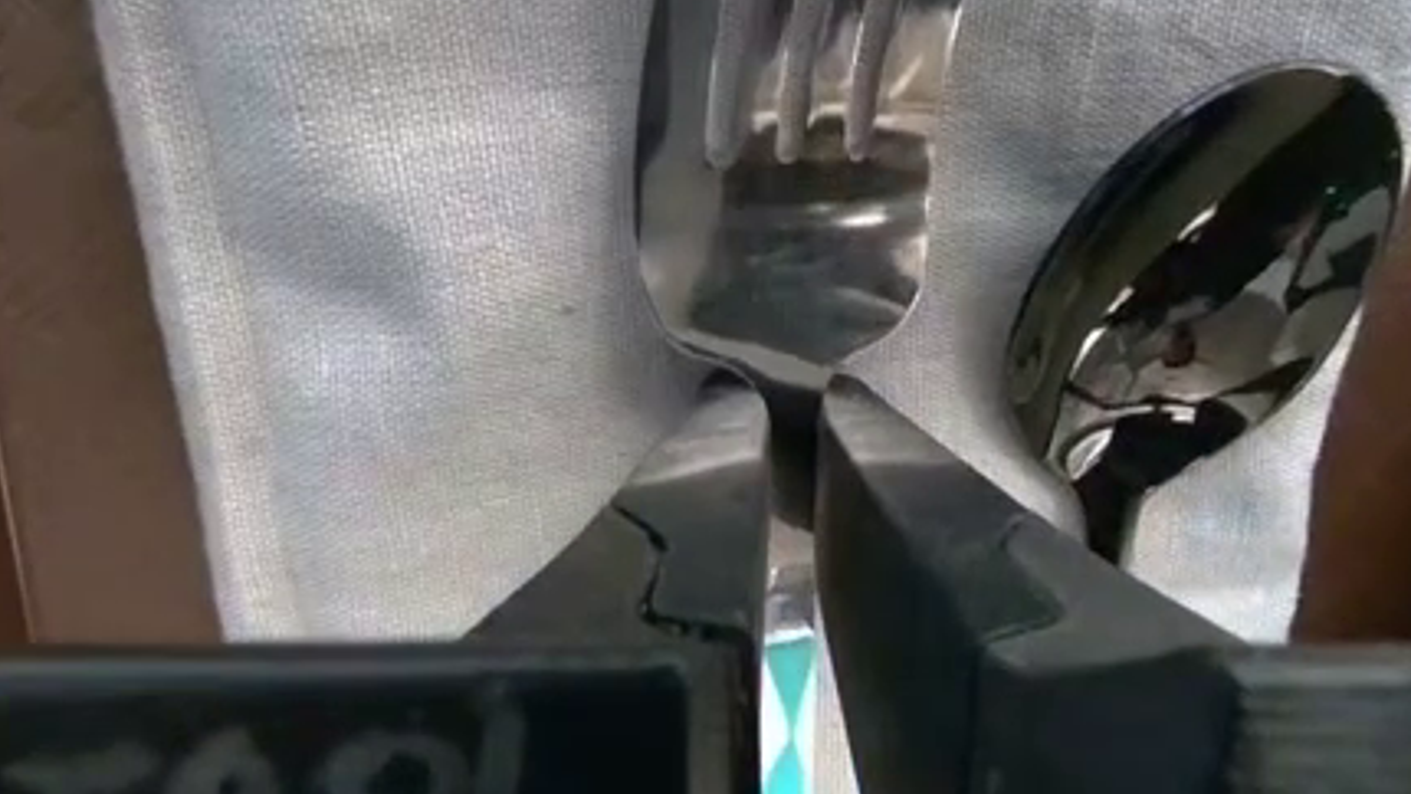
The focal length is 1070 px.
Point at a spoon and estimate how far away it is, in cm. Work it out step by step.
Location: (1192, 300)
Opposite edges: (1034, 448), (1382, 100)
Apparent span = √((1382 - 1034)² + (448 - 100)²) = 492 px
Actual span ≈ 4.7 cm
Depth = focal length × actual span / apparent span = 1070 × 4.7 / 492 = 10.2 cm
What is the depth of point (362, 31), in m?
0.09
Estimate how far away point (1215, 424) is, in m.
0.11
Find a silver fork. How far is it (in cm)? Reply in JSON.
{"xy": [782, 142], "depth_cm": 9.3}
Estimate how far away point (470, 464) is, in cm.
10.5
